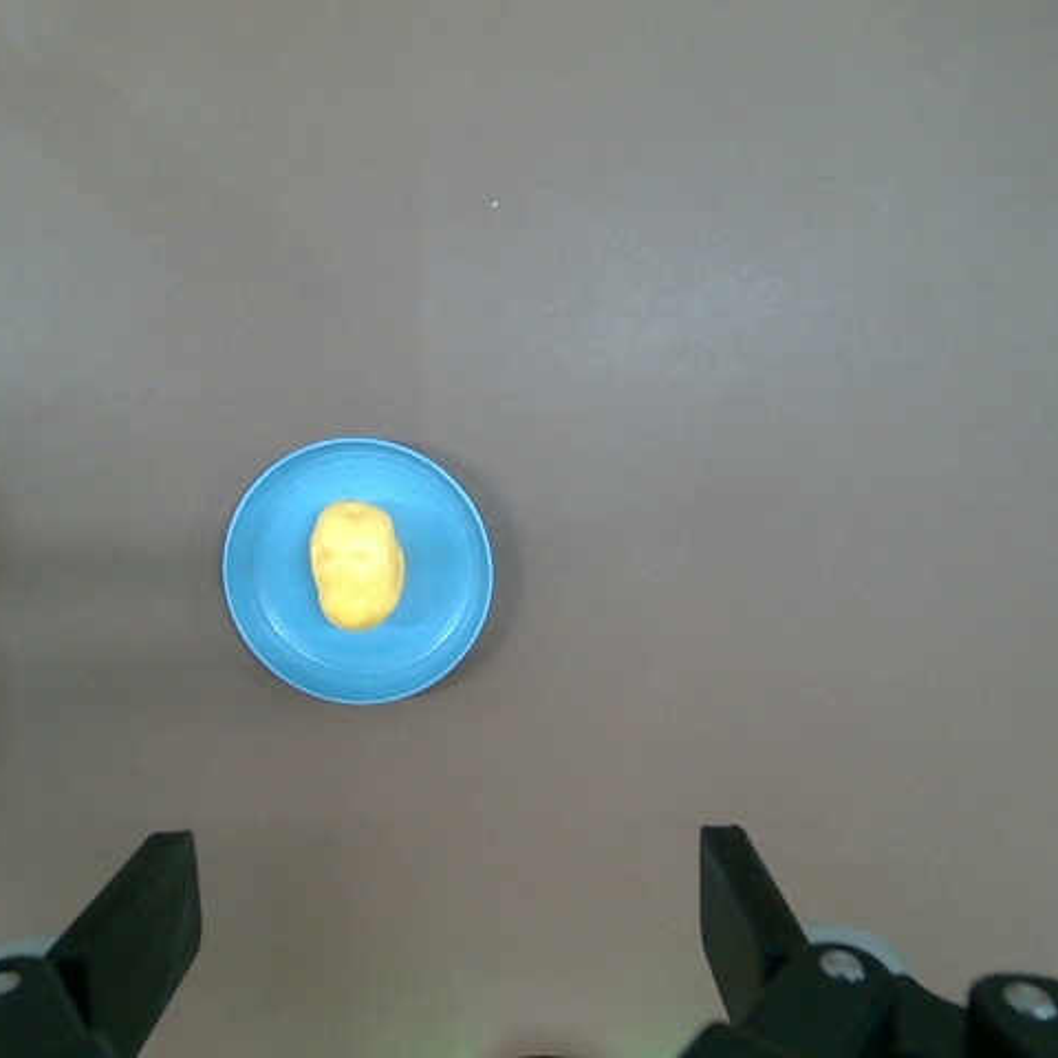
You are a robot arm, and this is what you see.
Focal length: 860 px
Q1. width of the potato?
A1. 6.3 centimeters.

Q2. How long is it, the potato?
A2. 8.9 centimeters.

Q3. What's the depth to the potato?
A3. 58.0 centimeters.

